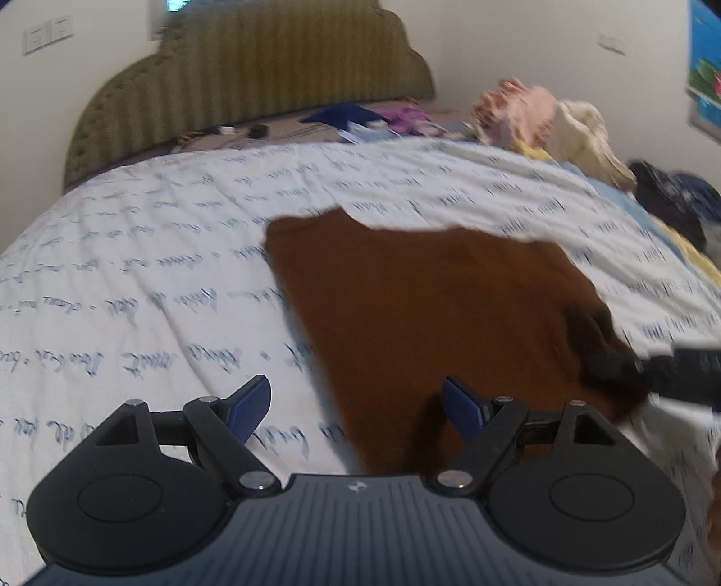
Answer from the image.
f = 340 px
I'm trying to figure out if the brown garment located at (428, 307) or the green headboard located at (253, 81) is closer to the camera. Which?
the brown garment
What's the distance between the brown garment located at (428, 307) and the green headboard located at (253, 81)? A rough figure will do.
approximately 123 centimetres
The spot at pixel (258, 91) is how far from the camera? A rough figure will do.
approximately 108 centimetres
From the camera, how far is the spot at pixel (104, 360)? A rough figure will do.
approximately 20 centimetres
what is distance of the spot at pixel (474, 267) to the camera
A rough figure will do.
approximately 27 centimetres
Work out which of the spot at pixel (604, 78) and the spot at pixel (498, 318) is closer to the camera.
the spot at pixel (498, 318)
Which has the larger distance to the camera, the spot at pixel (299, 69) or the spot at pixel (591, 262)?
the spot at pixel (299, 69)
